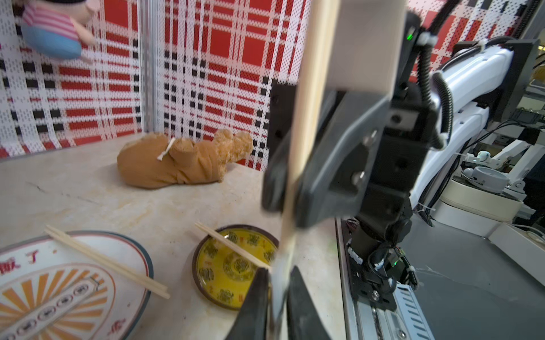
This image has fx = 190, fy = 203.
Distance from the spot at pixel 52,178 to the wrapper at 277,294, in inches? Number only.
21.3

i need the depth for the spot at pixel 493,70
I need it in inches. Number only.
10.6

Quick one: depth of the wrapper at 277,294, in inches? Number only.
3.0

